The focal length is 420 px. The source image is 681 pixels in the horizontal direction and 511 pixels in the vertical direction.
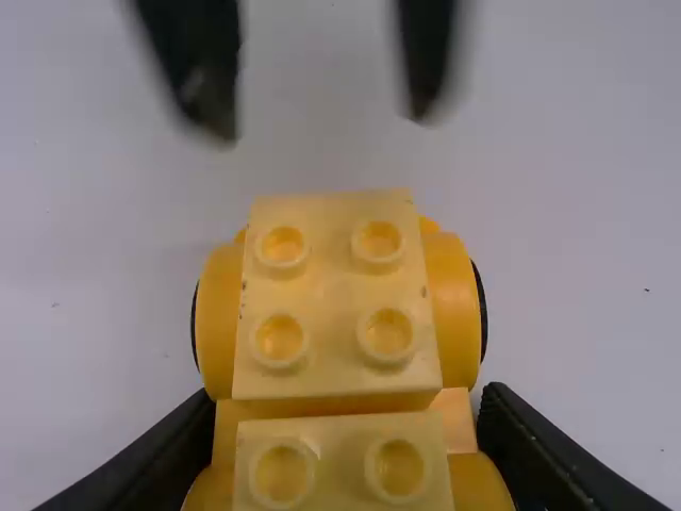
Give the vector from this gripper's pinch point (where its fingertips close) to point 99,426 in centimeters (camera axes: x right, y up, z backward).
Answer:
(-6.1, -0.6, -0.5)

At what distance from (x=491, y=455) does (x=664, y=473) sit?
2.34 inches

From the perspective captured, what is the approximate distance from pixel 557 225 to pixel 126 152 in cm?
14.1

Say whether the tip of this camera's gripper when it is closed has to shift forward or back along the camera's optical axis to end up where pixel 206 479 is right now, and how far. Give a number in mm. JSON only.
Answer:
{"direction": "back", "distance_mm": 28}

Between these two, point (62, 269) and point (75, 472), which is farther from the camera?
point (62, 269)

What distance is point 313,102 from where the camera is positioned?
14.8 centimetres

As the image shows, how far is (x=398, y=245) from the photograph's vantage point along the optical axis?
0.240 ft

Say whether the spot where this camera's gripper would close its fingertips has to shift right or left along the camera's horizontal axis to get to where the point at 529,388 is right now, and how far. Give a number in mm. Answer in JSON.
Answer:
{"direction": "right", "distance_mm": 45}

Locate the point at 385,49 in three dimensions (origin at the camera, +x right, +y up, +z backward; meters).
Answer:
(0.014, 0.081, -0.160)

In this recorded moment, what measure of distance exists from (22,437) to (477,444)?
0.344 feet

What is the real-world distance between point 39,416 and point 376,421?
0.297ft

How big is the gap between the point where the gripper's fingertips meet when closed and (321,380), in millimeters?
36

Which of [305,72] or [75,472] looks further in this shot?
[305,72]

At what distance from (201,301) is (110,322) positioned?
0.166 feet

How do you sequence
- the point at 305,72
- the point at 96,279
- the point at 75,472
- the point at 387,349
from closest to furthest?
1. the point at 387,349
2. the point at 75,472
3. the point at 96,279
4. the point at 305,72

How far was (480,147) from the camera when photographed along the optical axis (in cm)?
13.8

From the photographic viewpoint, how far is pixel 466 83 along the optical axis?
0.499 ft

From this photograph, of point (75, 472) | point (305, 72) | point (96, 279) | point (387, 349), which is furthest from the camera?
point (305, 72)

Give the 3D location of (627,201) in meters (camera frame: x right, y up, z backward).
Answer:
(0.087, 0.018, -0.128)

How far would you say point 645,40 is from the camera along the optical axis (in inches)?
6.38

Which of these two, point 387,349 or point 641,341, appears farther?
point 641,341

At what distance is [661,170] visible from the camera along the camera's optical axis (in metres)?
0.13

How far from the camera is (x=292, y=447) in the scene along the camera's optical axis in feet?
0.20

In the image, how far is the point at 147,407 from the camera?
0.10 meters

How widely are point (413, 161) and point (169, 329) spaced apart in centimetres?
8.9

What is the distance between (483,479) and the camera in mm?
67

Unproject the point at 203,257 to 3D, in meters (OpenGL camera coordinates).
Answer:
(-0.042, 0.001, -0.120)
